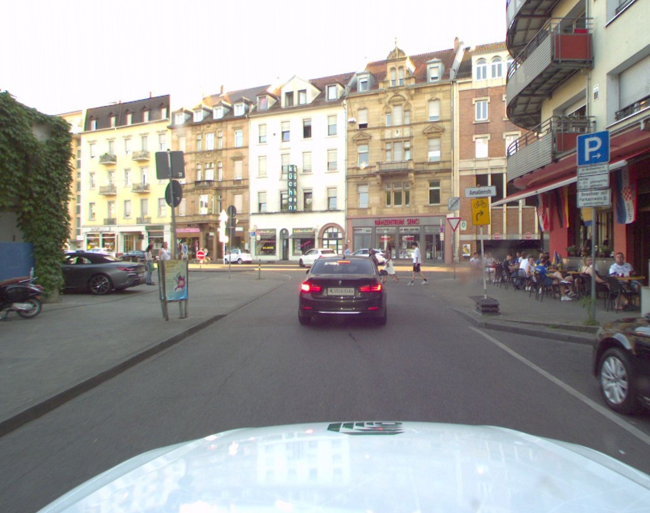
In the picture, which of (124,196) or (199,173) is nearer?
(199,173)

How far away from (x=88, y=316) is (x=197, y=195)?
147 ft

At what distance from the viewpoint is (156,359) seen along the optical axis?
698 centimetres

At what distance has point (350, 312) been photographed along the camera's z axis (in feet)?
28.0

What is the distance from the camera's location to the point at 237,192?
52.0 m

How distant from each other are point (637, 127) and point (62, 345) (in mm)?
11460

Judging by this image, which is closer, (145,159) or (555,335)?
(555,335)

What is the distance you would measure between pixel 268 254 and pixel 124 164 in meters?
24.5

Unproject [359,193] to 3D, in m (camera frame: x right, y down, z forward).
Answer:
(3.72, -6.26, 45.79)

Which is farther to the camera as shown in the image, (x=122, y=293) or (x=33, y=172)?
(x=122, y=293)

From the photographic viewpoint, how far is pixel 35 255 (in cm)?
1253

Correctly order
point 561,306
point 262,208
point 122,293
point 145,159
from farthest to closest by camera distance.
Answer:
point 145,159 → point 262,208 → point 122,293 → point 561,306

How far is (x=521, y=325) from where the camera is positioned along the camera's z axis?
8751mm

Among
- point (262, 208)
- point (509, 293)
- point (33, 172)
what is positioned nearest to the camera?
point (33, 172)

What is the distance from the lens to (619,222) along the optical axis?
37.9 feet

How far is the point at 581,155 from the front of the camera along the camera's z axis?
8360 millimetres

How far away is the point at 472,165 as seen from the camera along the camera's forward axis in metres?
40.3

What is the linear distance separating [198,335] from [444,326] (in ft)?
15.5

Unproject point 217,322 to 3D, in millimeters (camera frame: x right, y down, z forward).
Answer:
(-2300, 1433, 10283)

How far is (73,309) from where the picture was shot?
1167 centimetres

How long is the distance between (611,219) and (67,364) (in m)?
14.0

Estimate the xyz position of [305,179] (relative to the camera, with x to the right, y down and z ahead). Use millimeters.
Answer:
(-1872, -7972, 48074)

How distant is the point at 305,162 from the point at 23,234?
122 ft
